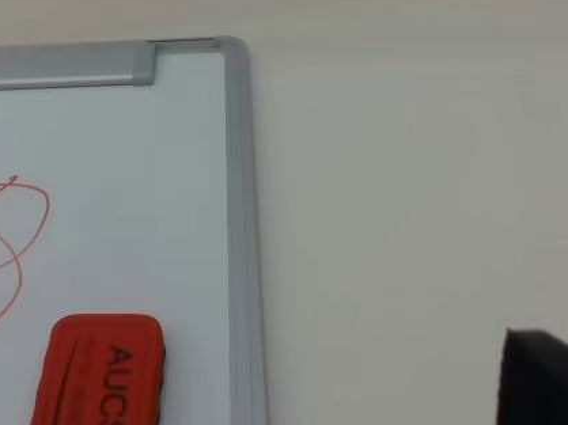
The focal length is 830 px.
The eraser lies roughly 28.3 centimeters from the fingertips.
